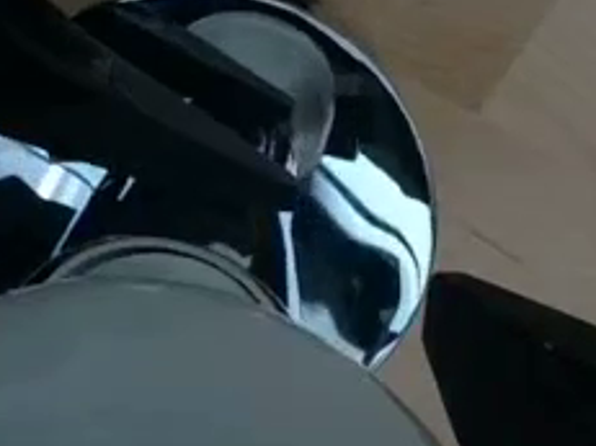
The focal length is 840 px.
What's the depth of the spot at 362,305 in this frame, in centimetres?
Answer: around 18.6 centimetres
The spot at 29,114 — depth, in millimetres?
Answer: around 118 millimetres
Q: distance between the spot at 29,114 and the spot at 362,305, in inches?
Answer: around 3.6 inches
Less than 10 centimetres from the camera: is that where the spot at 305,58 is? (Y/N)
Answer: N
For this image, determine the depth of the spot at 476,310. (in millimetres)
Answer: around 101 millimetres
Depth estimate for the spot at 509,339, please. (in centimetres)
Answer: around 9.5 centimetres
